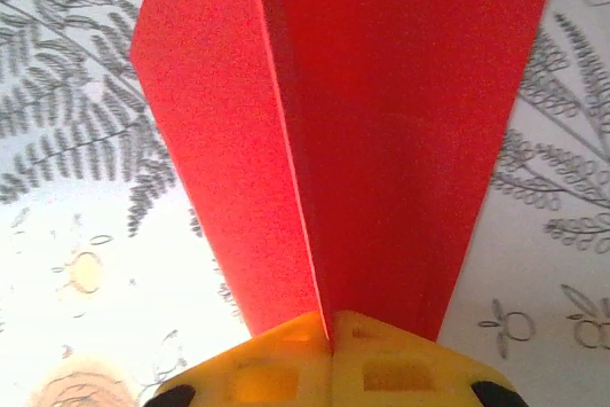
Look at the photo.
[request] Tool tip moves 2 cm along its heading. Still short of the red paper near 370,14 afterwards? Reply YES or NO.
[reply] YES.
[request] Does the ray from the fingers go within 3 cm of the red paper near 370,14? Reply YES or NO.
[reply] NO.
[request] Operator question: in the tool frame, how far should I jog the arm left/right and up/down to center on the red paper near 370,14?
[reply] 0.9 cm to the right and 6.0 cm up.
